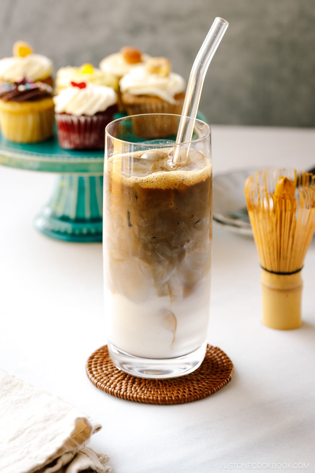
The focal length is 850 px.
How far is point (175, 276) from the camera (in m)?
0.513
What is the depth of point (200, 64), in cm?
51.0
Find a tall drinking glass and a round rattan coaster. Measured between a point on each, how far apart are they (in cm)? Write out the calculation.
Tall drinking glass: pixel (157, 244), depth ≈ 50.6 cm
Round rattan coaster: pixel (160, 387), depth ≈ 53.1 cm
Offset in the image plane ≈ 8.9 cm
Depth offset = 53.1 - 50.6 = 2.5 cm
Distance = sqrt(offset in the image plane^2 + depth offset^2) = sqrt(8.9^2 + 2.5^2) = 9.2 cm
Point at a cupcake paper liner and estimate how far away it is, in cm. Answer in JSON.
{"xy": [83, 129], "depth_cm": 74.8}
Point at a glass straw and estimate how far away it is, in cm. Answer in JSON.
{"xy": [198, 83], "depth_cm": 51.3}
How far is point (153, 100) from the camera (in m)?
0.816
